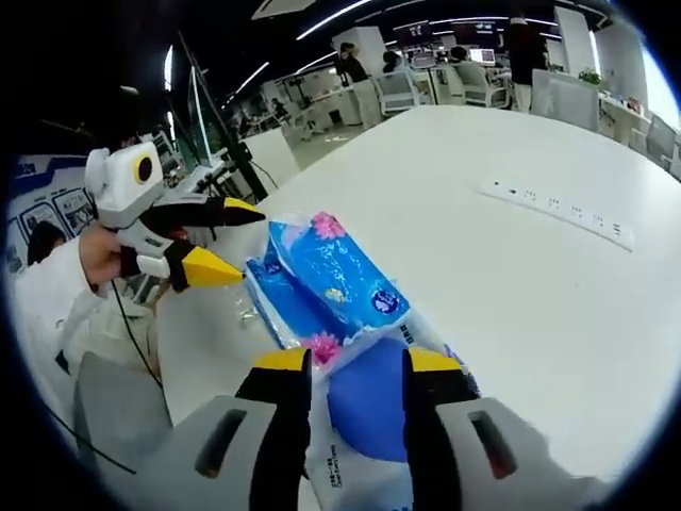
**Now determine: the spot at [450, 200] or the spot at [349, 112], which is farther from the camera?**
spot at [349, 112]

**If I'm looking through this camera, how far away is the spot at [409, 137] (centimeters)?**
54.0

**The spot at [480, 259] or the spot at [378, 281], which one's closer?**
spot at [378, 281]

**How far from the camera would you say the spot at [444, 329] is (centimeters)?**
18.4

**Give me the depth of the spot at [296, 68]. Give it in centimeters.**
403.7

